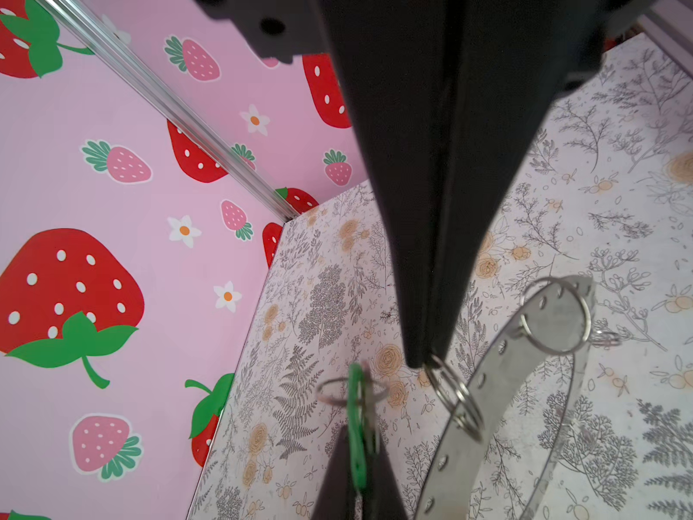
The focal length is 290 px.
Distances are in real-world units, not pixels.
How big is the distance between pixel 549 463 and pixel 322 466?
0.241m

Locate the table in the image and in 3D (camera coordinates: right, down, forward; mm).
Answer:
[677,225], at (297, -29, 246)

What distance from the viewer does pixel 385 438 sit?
31.0 cm

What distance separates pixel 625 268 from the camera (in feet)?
0.832

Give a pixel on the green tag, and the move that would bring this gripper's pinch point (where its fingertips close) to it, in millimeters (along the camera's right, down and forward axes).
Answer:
(356, 418), offset (-1, -14, -14)

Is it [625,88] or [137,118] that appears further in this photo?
[137,118]

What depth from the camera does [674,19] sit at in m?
0.358

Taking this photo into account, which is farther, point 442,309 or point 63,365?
point 63,365

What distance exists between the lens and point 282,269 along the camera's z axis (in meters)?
0.657

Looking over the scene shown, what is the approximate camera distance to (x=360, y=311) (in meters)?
0.437

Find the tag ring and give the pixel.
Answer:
(347,390)

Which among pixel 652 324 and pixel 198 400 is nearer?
pixel 652 324

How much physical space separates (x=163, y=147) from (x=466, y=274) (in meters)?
0.711

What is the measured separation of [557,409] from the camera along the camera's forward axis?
23.2 cm

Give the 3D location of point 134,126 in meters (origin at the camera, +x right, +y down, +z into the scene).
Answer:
(-0.398, -0.235, 0.582)

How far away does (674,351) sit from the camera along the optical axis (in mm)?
206

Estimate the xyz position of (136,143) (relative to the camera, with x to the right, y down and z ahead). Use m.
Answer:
(-0.391, -0.203, 0.577)

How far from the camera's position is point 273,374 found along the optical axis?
1.596 feet

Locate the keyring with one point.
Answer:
[465, 404]

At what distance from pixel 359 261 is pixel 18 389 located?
47.5 cm

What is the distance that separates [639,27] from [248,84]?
62.3 cm
